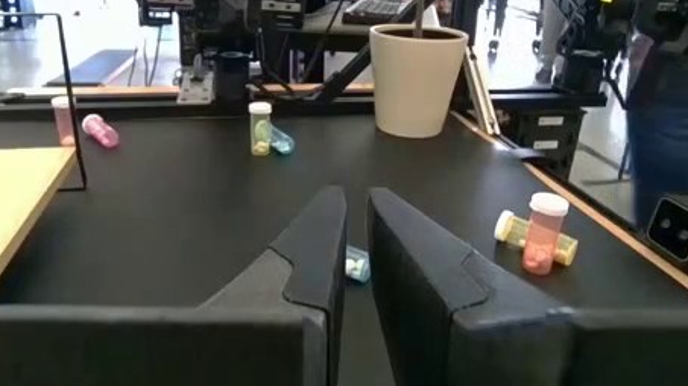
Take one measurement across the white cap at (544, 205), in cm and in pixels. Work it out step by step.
Actual size: about 2.9 cm
Endpoints: (530, 205), (568, 205)
Apparent size = 568 - 530 = 38 px
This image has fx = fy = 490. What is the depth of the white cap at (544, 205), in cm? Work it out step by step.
Depth = focal length * actual size / apparent size = 490 * 2.9 / 38 = 37.4 cm
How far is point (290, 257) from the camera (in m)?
0.07
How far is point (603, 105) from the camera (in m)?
0.84
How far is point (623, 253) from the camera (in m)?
0.42
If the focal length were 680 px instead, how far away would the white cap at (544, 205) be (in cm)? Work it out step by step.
Depth = focal length * actual size / apparent size = 680 * 2.9 / 38 = 51.9 cm
